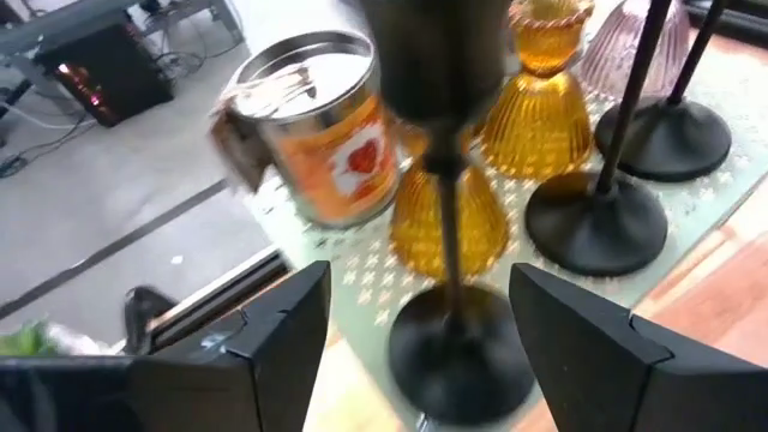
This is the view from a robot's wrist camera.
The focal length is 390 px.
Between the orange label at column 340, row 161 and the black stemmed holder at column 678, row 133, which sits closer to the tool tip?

the orange label

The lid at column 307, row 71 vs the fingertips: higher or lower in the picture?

higher

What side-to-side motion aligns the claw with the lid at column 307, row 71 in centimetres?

left: 5.3 cm

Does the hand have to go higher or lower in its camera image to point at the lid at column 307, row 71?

up

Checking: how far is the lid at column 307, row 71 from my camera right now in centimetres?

approx. 20.6 cm

